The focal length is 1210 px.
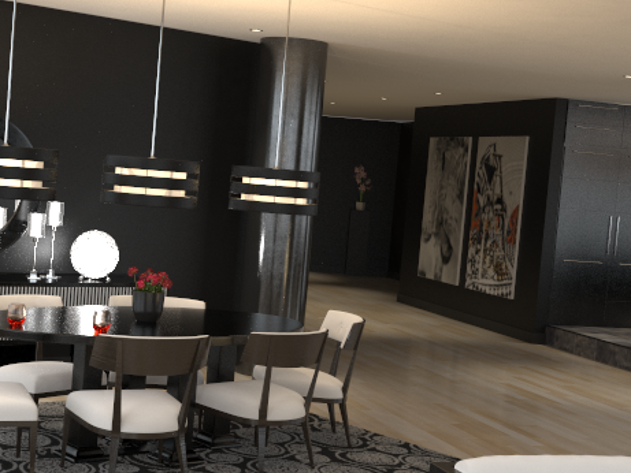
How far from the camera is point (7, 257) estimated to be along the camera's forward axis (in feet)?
28.8

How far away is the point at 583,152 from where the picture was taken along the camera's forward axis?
13.6m

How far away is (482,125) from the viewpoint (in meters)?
15.0

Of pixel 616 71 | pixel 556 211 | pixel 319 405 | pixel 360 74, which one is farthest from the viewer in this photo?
pixel 556 211

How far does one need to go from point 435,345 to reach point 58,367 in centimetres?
652

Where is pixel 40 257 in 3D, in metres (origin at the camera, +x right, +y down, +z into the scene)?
(-2.06, 0.16, 8.94)

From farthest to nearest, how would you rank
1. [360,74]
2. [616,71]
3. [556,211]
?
[556,211]
[360,74]
[616,71]

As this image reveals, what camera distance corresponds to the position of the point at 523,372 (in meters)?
11.3

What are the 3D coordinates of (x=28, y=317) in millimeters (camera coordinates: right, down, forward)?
(-1543, 438, 6400)

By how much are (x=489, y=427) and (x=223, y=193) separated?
3.01 metres

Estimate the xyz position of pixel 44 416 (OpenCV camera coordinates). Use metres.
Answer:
(-1.70, 1.13, 7.47)

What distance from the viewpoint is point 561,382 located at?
10.9 metres

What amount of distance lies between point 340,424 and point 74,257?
89.9 inches

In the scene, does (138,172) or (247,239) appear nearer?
(138,172)

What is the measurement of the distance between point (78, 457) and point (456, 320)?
9395mm

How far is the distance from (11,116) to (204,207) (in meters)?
1.91

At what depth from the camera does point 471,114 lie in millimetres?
15324

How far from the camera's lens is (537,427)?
343 inches

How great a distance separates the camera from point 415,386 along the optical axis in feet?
32.8

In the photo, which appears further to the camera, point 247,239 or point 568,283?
point 568,283

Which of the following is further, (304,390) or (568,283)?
(568,283)

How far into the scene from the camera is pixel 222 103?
392 inches

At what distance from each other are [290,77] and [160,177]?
3329 millimetres
